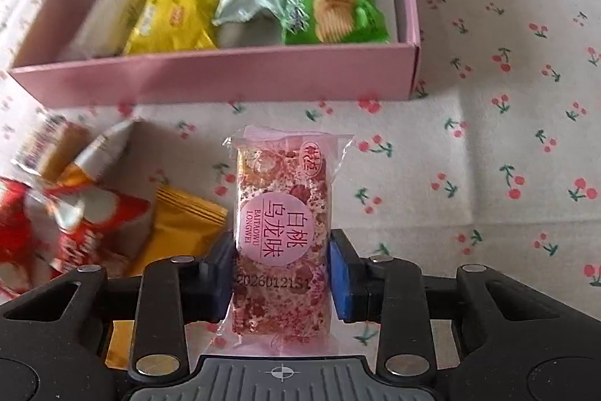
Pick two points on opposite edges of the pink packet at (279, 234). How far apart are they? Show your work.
Physical size ≈ 6.3 cm
Opposite edges: (268, 334), (291, 132)
Apparent size = sqrt((291 - 268)^2 + (334 - 132)^2) = 203 px
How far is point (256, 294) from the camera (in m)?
0.119
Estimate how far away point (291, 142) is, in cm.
13.4
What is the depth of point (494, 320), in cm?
6.3
